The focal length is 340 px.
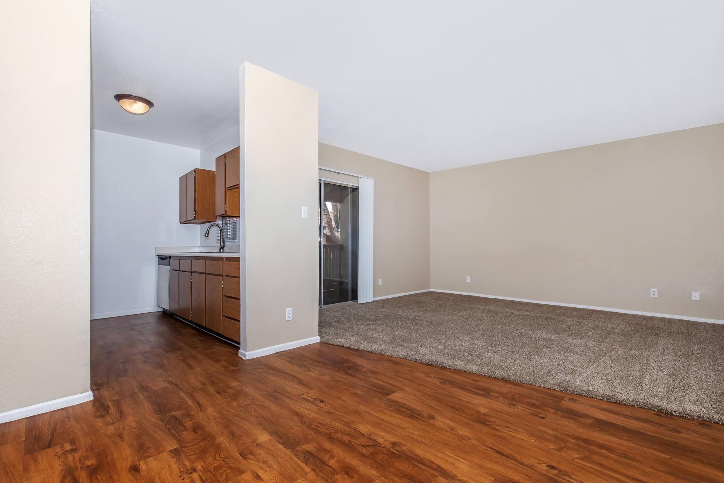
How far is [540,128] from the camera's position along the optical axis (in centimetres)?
447

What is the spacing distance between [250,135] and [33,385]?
2.12 meters

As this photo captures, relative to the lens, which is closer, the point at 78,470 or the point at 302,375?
the point at 78,470

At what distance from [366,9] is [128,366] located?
3.11 m

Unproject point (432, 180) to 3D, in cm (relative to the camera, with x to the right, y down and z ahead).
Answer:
(146, -126, 705)

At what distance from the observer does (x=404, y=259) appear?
6.43m

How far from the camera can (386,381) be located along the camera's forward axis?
233cm

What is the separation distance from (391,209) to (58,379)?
4979 millimetres

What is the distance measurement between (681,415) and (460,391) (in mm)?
1168

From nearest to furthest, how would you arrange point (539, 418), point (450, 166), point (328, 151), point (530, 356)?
point (539, 418) → point (530, 356) → point (328, 151) → point (450, 166)

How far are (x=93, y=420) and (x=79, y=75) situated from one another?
1958mm

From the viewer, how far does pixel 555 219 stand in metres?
5.44

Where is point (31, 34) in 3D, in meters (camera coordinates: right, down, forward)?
(-1.82, -1.14, 1.88)

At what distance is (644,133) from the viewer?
4.61 metres

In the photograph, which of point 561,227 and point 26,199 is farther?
point 561,227

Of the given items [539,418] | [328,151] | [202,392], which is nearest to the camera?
[539,418]

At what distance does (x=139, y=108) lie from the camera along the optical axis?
3.49 metres

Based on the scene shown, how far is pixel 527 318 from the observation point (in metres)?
4.42

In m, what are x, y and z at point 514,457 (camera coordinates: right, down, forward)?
(0.66, 0.94, 1.48)

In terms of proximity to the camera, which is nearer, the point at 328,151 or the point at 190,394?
the point at 190,394

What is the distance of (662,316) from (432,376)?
13.4 feet

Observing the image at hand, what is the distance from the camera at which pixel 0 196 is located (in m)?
1.78

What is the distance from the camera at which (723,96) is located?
3480 millimetres
